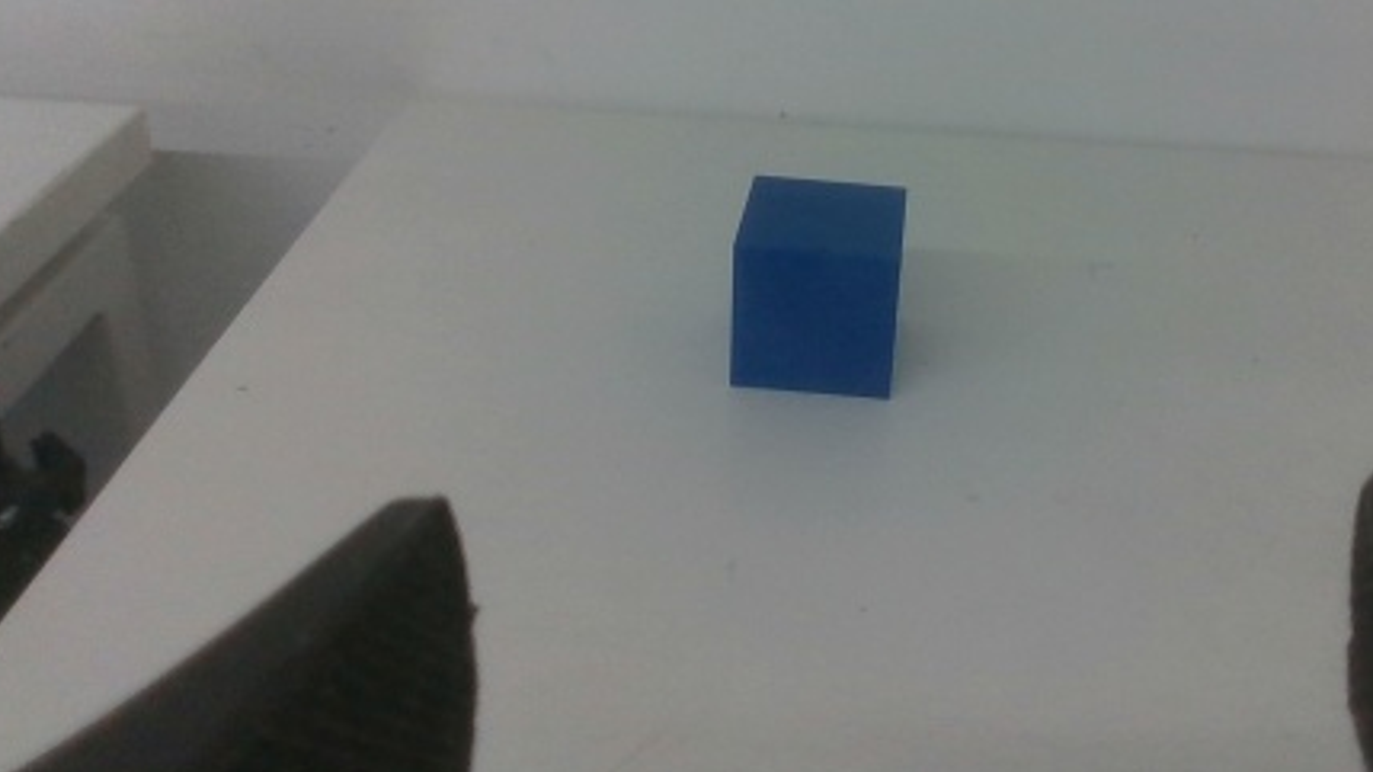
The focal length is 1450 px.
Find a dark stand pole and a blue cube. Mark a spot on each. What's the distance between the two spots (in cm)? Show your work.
Dark stand pole: pixel (4, 504), depth: about 45.5 cm
Blue cube: pixel (824, 229), depth: about 44.7 cm
Gap across the image: about 27.0 cm
Depth gap = 45.5 - 44.7 = 0.8 cm
Total distance = sqrt(gap across the image^2 + depth gap^2) = sqrt(27.0^2 + 0.8^2) = 27.0 cm
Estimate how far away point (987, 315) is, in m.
0.512
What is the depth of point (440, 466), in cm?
41.9
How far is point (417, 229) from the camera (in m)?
0.548
